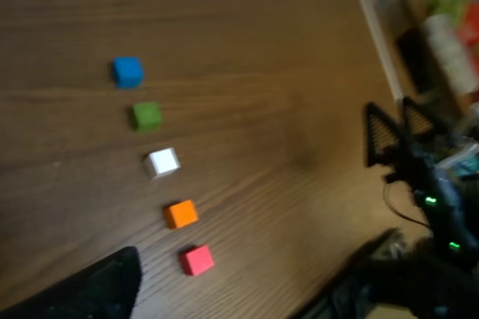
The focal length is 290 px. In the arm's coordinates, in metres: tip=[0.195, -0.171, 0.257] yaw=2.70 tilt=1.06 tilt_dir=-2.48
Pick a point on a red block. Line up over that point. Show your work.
Red block: at (198, 261)
Spot straight below the gripper: (121, 274)
Error right in the picture ≈ 0.075 m
Error up in the picture ≈ 0.019 m
Picture right, in the arm's axes = (cos(yaw), sin(yaw)) = (cos(2.70), sin(2.70)) = (-0.904, 0.427)
Picture up, in the arm's axes = (-sin(yaw), cos(yaw)) = (-0.427, -0.904)
Move = error right × picture right + error up × picture up = 0.075 × (-0.904, 0.427) + 0.019 × (-0.427, -0.904) = (-0.076, 0.015) m
New position = tip + move = (0.195, -0.171) + (-0.076, 0.015) = (0.119, -0.156) m
Distance to move = √((-0.076)² + 0.015²) = 0.077 m
Lined up already (within 0.02 m)? 0.077 ≥ 0.02, so no
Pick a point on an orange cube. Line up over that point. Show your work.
Orange cube: at (182, 216)
Spot straight below the gripper: (121, 274)
Error right in the picture ≈ 0.048 m
Error up in the picture ≈ 0.066 m
Picture right, in the arm's axes = (cos(yaw), sin(yaw)) = (cos(2.70), sin(2.70)) = (-0.904, 0.427)
Picture up, in the arm's axes = (-sin(yaw), cos(yaw)) = (-0.427, -0.904)
Move = error right × picture right + error up × picture up = 0.048 × (-0.904, 0.427) + 0.066 × (-0.427, -0.904) = (-0.072, -0.039) m
New position = tip + move = (0.195, -0.171) + (-0.072, -0.039) = (0.123, -0.210) m
Distance to move = √((-0.072)² + (-0.039)²) = 0.082 m
Lined up already (within 0.02 m)? 0.082 ≥ 0.02, so no
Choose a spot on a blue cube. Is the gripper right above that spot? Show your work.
Blue cube: at (129, 71)
Spot straight below the gripper: (121, 274)
Error right in the picture ≈ -0.049 m, after correcting for the viewing angle (in raw pixels, the point is right of the landing spot)
Error up in the picture ≈ 0.226 m
Picture right, in the arm's axes = (cos(yaw), sin(yaw)) = (cos(2.70), sin(2.70)) = (-0.904, 0.427)
Picture up, in the arm's axes = (-sin(yaw), cos(yaw)) = (-0.427, -0.904)
Move = error right × picture right + error up × picture up = -0.049 × (-0.904, 0.427) + 0.226 × (-0.427, -0.904) = (-0.052, -0.225) m
New position = tip + move = (0.195, -0.171) + (-0.052, -0.225) = (0.143, -0.396) m
Distance to move = √((-0.052)² + (-0.225)²) = 0.231 m
Lined up (within 0.02 m)? 0.231 ≥ 0.02, so no
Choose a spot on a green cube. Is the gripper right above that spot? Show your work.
Green cube: at (148, 119)
Spot straight below the gripper: (121, 274)
Error right in the picture ≈ -0.013 m, after correcting for the viewing angle (in raw pixels, the point is right of the landing spot)
Error up in the picture ≈ 0.177 m
Picture right, in the arm's axes = (cos(yaw), sin(yaw)) = (cos(2.70), sin(2.70)) = (-0.904, 0.427)
Picture up, in the arm's axes = (-sin(yaw), cos(yaw)) = (-0.427, -0.904)
Move = error right × picture right + error up × picture up = -0.013 × (-0.904, 0.427) + 0.177 × (-0.427, -0.904) = (-0.064, -0.166) m
New position = tip + move = (0.195, -0.171) + (-0.064, -0.166) = (0.131, -0.337) m
Distance to move = √((-0.064)² + (-0.166)²) = 0.178 m
Lined up (within 0.02 m)? 0.178 ≥ 0.02, so no
